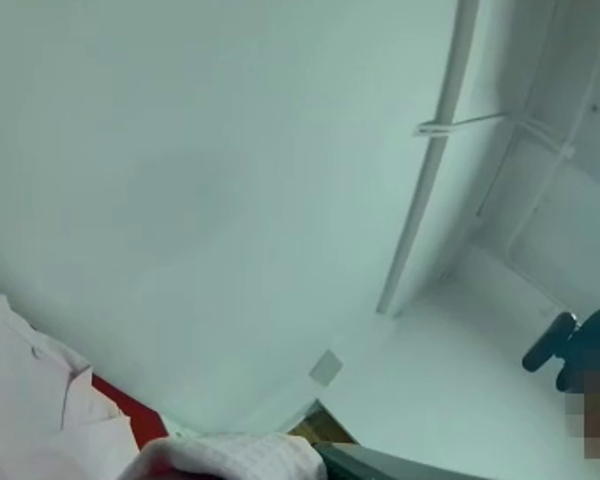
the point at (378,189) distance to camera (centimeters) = 98.5
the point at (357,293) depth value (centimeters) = 137.4
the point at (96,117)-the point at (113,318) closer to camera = point at (96,117)
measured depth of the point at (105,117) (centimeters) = 36.1
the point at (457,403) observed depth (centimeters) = 139.1
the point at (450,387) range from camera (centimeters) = 148.1
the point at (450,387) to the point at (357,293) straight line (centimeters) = 101.5
